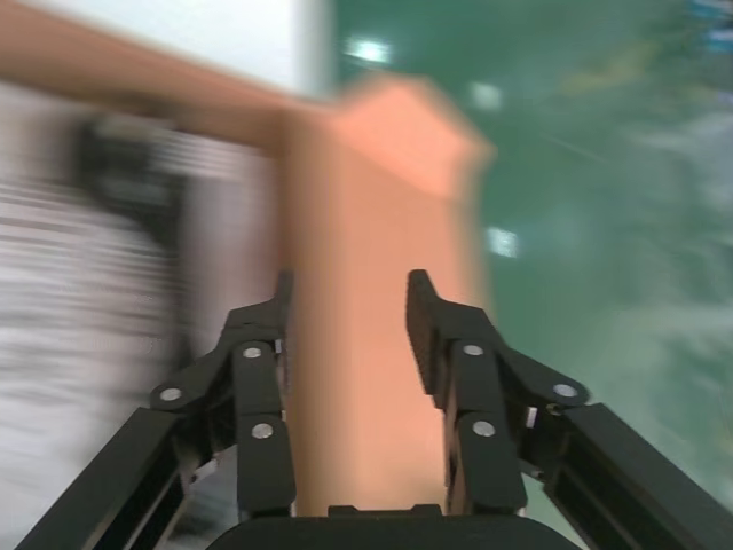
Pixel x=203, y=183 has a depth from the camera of 273 millimeters.
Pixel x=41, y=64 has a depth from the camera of 213 millimeters.
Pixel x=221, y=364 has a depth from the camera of 108 millimeters.
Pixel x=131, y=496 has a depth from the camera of 75 millimeters.
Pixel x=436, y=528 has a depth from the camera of 68 millimeters.
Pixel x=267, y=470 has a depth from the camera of 80 millimeters.
